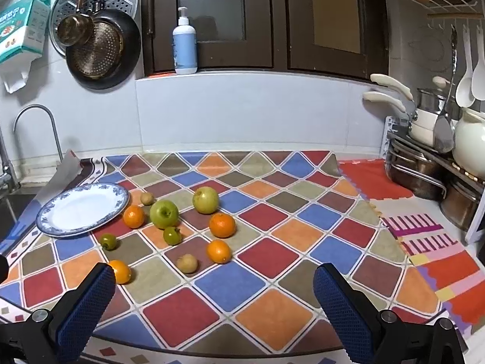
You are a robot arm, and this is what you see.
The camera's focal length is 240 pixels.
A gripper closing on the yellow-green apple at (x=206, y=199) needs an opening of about 2.0 in.
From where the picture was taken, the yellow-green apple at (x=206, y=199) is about 16.7 in away.
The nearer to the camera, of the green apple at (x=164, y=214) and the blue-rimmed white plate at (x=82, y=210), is the green apple.
